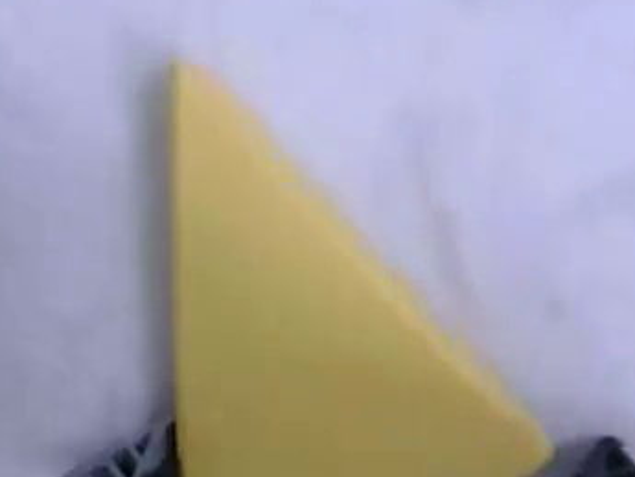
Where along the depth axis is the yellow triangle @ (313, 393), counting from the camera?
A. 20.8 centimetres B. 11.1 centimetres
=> B.
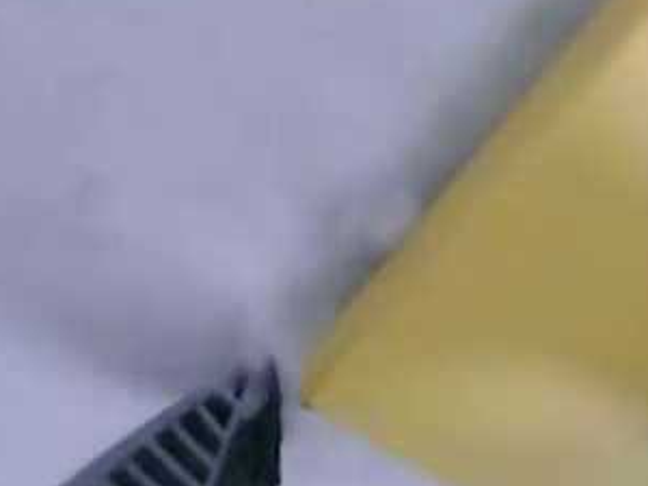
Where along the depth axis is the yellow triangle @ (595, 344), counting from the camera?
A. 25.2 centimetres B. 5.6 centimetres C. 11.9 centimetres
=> C.
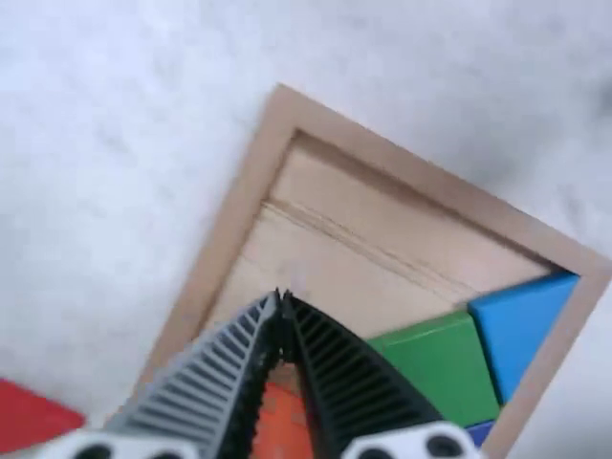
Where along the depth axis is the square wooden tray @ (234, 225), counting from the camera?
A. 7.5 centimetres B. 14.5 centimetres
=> B.
